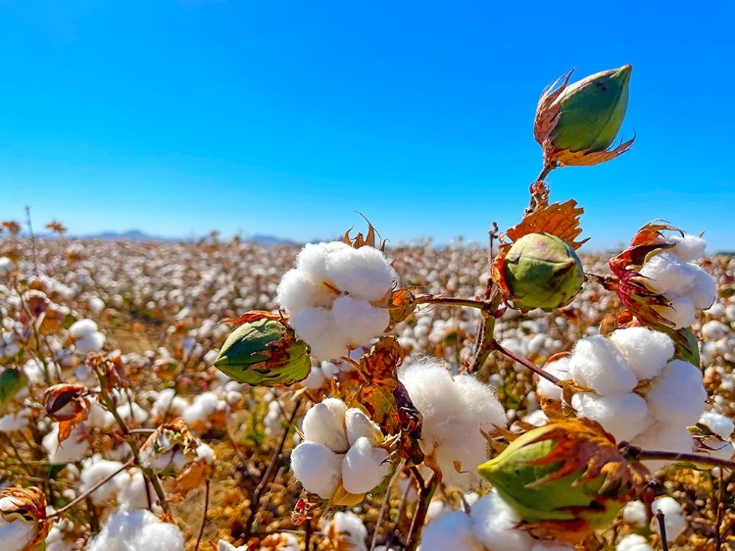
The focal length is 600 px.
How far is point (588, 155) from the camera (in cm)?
35.2
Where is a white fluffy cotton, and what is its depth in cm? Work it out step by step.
Location: (453, 418)
Opposite edges: (429, 362), (473, 478)
Size in the image = sqrt((473 - 429)^2 + (478 - 362)^2) = 124 px
Real size ≈ 5.9 cm
Depth = focal length * real size / size in the image = 600 * 5.9 / 124 = 28.5 cm
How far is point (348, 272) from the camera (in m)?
0.269
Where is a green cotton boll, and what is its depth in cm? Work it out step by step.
Location: (265, 354)
Opposite edges: (220, 351), (310, 359)
Size in the image = sqrt((310 - 220)^2 + (359 - 351)^2) = 90 px
Real size ≈ 4.5 cm
Depth = focal length * real size / size in the image = 600 * 4.5 / 90 = 30.0 cm
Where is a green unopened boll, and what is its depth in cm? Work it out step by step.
Location: (542, 272)
Opposite edges: (503, 262), (583, 281)
Size in the image = sqrt((583 - 503)^2 + (281 - 262)^2) = 82 px
Real size ≈ 3.7 cm
Depth = focal length * real size / size in the image = 600 * 3.7 / 82 = 27.1 cm
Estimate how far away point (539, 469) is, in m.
0.214
